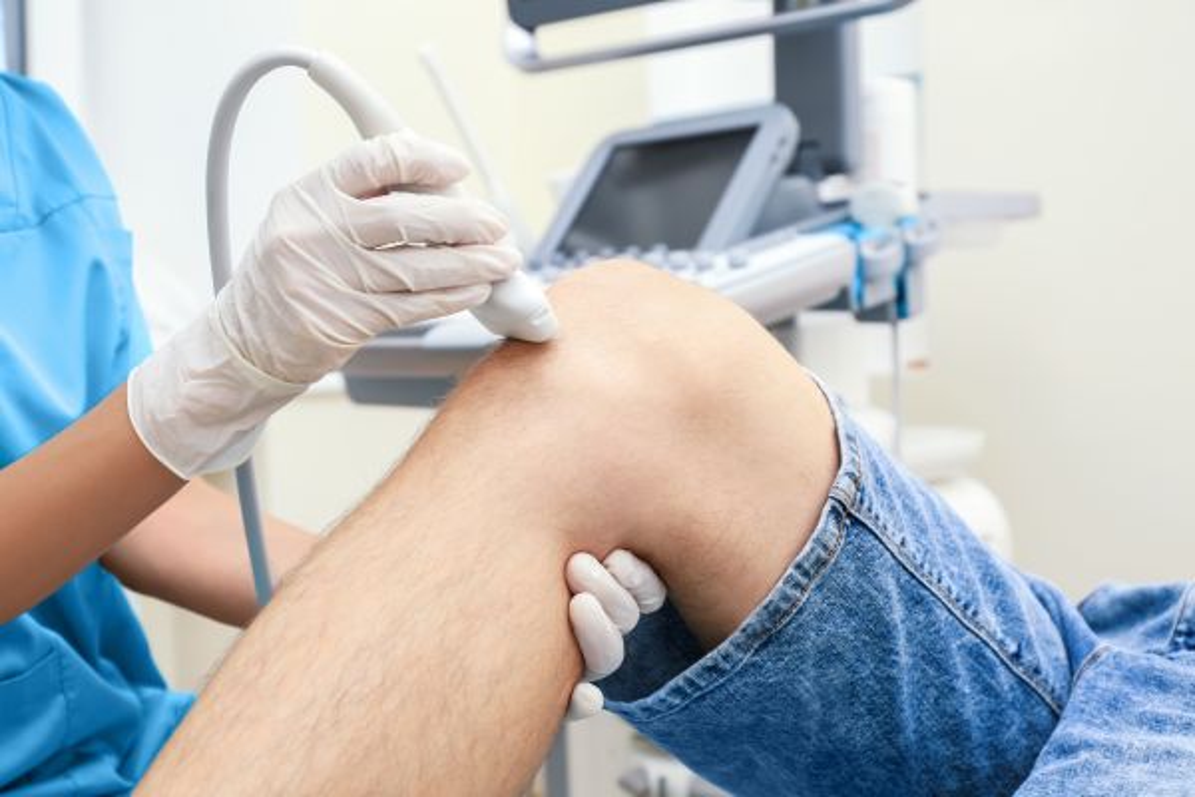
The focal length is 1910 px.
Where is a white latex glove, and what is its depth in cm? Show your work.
Pixel: (319, 295)
Edges: (144, 439), (467, 172)
Apparent size = √((467 − 144)² + (439 − 172)²) = 419 px
Physical size ≈ 18.9 cm
Distance = focal length × physical size ÷ apparent size = 1910 × 18.9 ÷ 419 = 86.2 cm
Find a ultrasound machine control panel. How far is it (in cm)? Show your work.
Pixel: (676, 232)
Edges: (345, 367), (923, 228)
Apparent size = √((923 − 345)² + (367 − 228)²) = 594 px
Physical size ≈ 44.0 cm
Distance = focal length × physical size ÷ apparent size = 1910 × 44.0 ÷ 594 = 141.5 cm
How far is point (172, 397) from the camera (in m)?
0.885
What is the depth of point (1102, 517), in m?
1.844
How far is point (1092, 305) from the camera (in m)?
1.823
